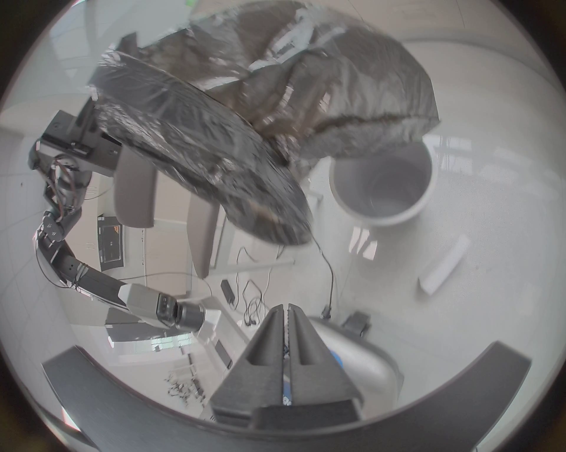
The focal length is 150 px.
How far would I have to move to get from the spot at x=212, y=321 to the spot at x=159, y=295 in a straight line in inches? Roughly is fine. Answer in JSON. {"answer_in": 7}
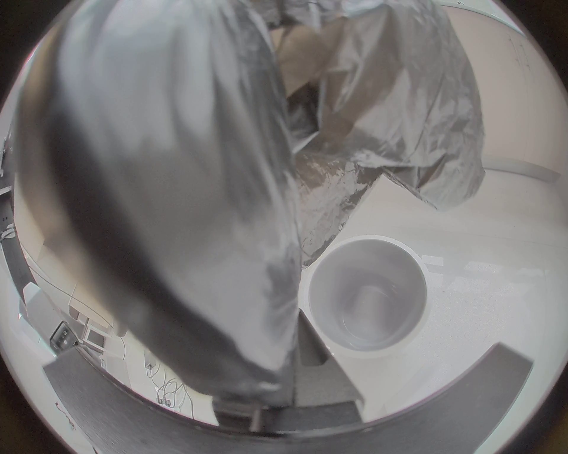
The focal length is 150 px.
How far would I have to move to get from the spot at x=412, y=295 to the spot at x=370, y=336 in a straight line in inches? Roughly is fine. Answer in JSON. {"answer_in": 7}
